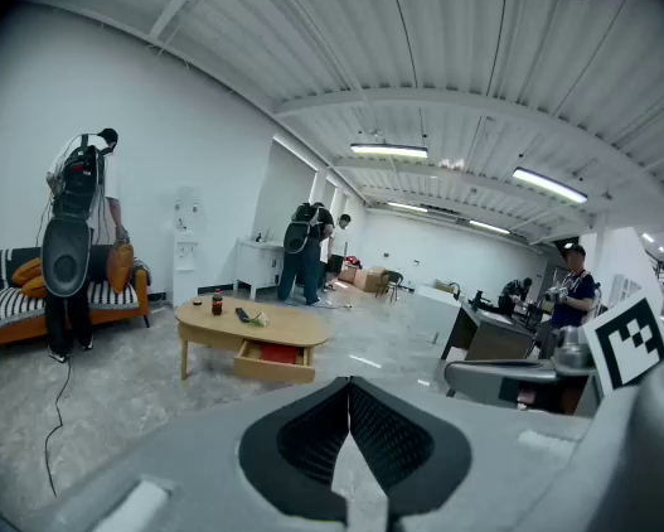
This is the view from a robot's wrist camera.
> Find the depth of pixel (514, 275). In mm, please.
Looks like 3917 mm.
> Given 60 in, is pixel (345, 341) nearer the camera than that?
No
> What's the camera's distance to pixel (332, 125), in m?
2.831 m, roughly.
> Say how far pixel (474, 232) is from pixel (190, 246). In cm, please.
My estimate is 602.9 cm.
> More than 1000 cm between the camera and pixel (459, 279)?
No
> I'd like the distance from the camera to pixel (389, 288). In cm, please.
Estimated at 497.2 cm.
